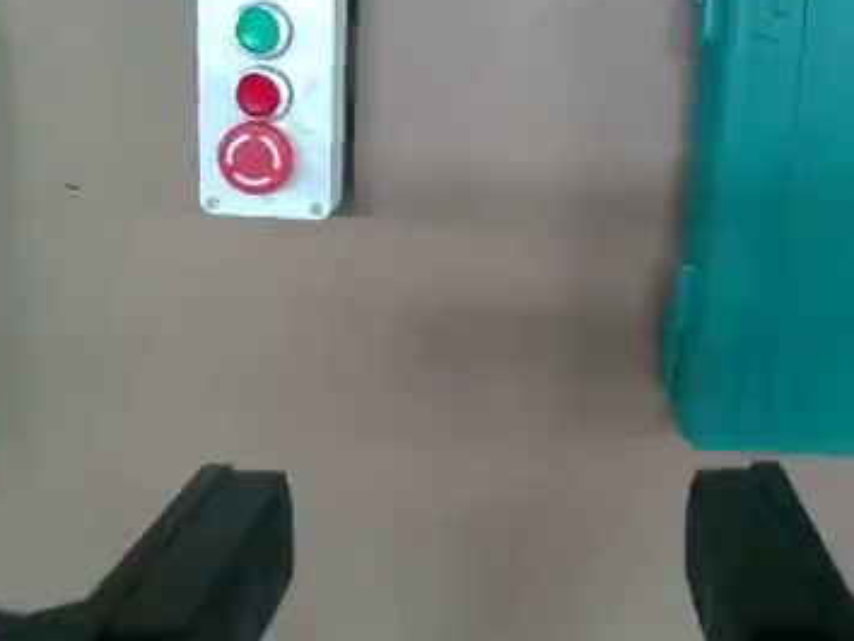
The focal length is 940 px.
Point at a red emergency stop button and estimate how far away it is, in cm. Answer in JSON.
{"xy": [254, 155], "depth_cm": 48.7}
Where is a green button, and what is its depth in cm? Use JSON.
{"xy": [261, 25], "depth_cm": 47.8}
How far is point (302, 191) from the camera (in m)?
0.502
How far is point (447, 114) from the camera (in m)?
0.564
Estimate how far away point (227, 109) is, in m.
0.492
